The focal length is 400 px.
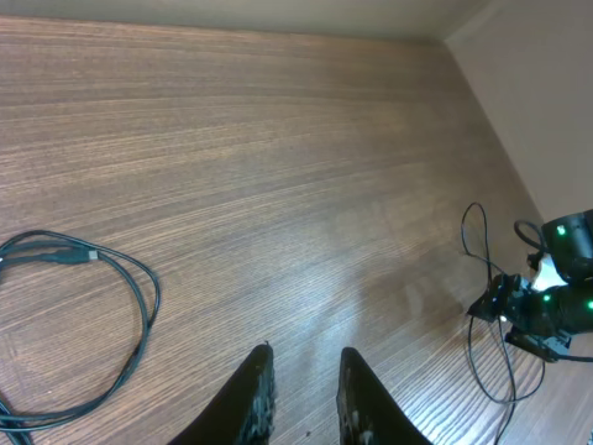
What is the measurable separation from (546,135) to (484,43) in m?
0.239

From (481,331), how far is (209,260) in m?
0.432

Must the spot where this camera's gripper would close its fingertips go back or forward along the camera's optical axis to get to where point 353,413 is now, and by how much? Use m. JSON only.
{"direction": "back", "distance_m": 0.030}

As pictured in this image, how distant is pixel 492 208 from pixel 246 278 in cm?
54.4

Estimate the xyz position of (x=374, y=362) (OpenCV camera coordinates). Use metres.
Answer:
(0.092, 0.165, 0.466)

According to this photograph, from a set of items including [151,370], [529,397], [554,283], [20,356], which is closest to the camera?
[20,356]

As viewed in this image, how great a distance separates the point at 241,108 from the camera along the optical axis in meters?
0.497

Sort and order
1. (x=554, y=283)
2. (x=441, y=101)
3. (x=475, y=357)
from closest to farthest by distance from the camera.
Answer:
1. (x=554, y=283)
2. (x=475, y=357)
3. (x=441, y=101)

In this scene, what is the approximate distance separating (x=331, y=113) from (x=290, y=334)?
329 millimetres

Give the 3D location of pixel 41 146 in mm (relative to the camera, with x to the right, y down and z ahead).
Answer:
(-223, -67, 356)

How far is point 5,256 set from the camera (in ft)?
1.026

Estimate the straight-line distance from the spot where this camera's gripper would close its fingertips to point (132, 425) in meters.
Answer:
0.287

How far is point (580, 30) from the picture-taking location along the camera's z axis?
725 mm

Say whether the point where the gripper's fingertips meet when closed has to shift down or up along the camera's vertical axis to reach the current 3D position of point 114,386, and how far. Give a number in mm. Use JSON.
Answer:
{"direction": "down", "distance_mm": 95}

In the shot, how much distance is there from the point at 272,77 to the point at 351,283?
0.973 ft

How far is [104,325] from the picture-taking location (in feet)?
1.089

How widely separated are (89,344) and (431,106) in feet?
2.248

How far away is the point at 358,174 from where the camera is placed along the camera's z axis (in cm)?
57.1

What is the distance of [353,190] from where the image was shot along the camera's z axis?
1.817 ft

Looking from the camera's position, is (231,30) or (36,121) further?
(231,30)

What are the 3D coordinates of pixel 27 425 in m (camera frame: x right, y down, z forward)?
(-0.187, 0.142, 0.283)

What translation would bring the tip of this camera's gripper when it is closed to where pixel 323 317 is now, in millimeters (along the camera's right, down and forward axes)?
(28, 72, 355)

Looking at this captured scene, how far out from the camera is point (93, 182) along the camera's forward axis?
0.369m

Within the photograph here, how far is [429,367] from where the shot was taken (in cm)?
51.1

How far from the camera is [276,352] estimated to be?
0.404 metres

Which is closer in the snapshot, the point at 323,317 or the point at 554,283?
the point at 323,317

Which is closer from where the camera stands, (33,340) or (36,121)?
(33,340)
